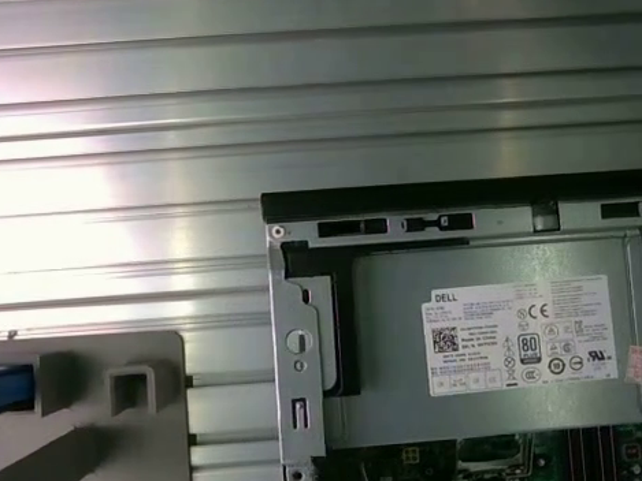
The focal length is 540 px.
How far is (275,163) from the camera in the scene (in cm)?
38.3

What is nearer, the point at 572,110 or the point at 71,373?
the point at 71,373

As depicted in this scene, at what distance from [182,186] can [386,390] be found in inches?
8.93

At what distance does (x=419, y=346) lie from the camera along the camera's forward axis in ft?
0.707

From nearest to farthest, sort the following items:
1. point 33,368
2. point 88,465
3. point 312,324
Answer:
point 312,324
point 33,368
point 88,465

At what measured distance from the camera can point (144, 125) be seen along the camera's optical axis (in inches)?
14.99

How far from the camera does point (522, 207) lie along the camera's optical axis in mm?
214

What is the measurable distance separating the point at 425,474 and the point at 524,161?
0.227 m

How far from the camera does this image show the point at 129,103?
15.04 inches

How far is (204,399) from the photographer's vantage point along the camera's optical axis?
36.1 centimetres

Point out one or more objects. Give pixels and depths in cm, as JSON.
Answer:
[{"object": "grey fixture", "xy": [140, 476], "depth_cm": 34.8}, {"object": "grey power supply", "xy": [494, 338], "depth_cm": 21.8}]

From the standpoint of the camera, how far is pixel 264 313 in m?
0.370

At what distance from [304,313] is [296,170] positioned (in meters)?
0.198

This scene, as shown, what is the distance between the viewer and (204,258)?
0.372 metres

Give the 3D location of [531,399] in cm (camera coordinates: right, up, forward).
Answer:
(8.5, -6.4, 21.6)

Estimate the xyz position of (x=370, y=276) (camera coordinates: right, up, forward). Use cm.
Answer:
(2.0, -1.5, 21.7)

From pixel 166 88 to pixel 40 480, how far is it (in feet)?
0.862

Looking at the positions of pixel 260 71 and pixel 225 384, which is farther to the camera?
pixel 260 71
